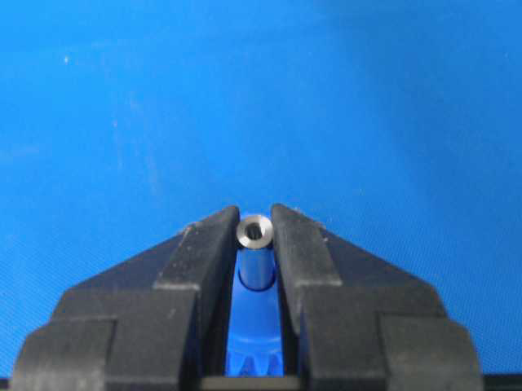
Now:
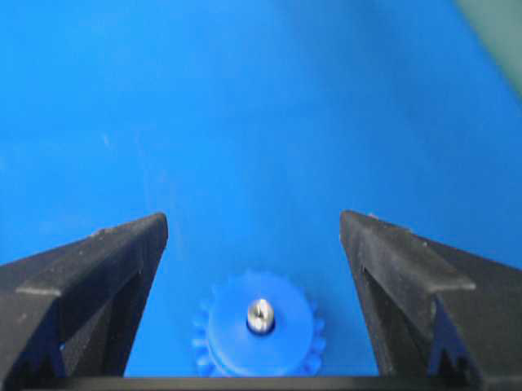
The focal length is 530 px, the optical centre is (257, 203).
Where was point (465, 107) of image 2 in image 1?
[482, 30]
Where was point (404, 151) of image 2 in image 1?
[414, 77]
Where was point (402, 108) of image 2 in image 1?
[410, 30]
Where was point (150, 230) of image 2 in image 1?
on the gripper
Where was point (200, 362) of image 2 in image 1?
hidden
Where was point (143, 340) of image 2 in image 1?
hidden
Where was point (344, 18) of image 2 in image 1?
out of view
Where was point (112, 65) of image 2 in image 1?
out of view
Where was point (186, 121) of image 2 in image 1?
[157, 41]
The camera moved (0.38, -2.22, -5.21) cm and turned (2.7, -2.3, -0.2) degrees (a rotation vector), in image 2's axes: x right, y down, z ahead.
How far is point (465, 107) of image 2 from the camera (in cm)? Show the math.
Same point in image 1: (482, 30)
Lens distortion: small
With the camera's turn undone = (482, 30) rotated by (-2.7, 2.3, 0.2) degrees = (505, 55)
Shift in y = 55 − 107 = -52 px
Pixels from centre = 55 − 203 = -148 px
Depth = (focal length × move down − pixels from centre × move ahead) / shift = (530 × (-2.22) − (-148) × (-5.21)) / (-52) = (-1176.6 − 771.08) / (-52) = -1947.68 / (-52) = 37.5 cm
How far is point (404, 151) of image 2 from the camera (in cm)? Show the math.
Same point in image 1: (414, 77)
Lens distortion: small
With the camera's turn undone = (414, 77) rotated by (-2.7, 2.3, 0.2) degrees = (436, 102)
Shift in y = 102 − 151 = -49 px
Pixels from centre = 102 − 203 = -101 px
Depth = (focal length × move down − pixels from centre × move ahead) / shift = (530 × (-2.22) − (-101) × (-5.21)) / (-49) = (-1176.6 − 526.21) / (-49) = -1702.81 / (-49) = 34.8 cm
